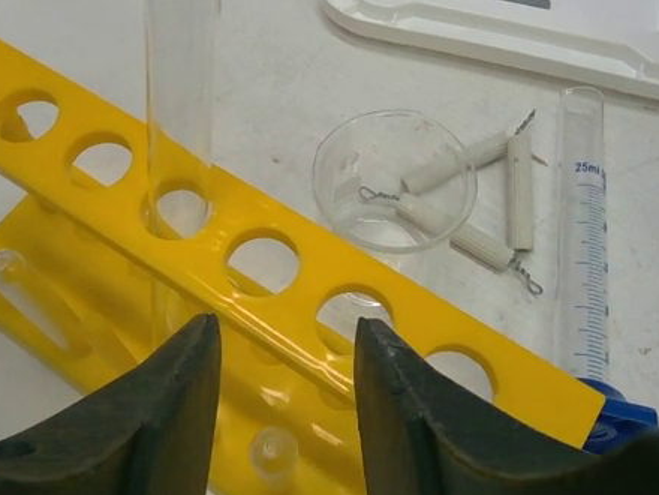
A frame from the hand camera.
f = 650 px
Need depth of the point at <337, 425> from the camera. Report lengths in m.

0.238m.

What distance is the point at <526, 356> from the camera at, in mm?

176mm.

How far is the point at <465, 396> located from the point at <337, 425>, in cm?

14.8cm.

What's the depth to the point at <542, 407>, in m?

0.171m.

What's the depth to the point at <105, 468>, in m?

0.061m.

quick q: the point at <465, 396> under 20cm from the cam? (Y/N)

Y.

